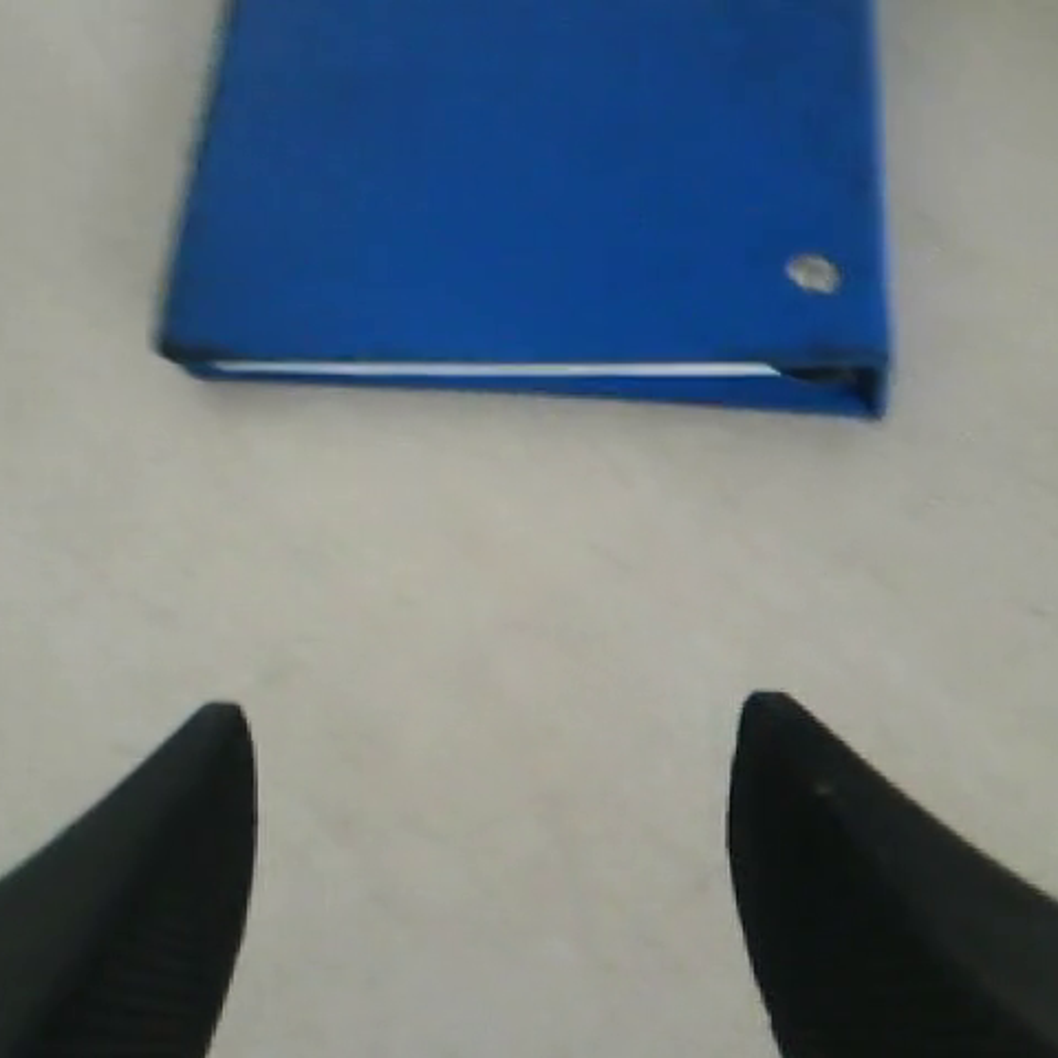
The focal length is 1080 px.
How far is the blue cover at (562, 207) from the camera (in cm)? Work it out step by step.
Physical size ≈ 14.7 cm
Opposite edges: (186, 207), (880, 207)
Apparent size = 880 - 186 = 694 px
Distance = focal length × physical size / apparent size = 1080 × 14.7 / 694 = 22.9 cm
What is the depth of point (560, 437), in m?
0.223
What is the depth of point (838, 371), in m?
0.201
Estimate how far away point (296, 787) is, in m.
0.202
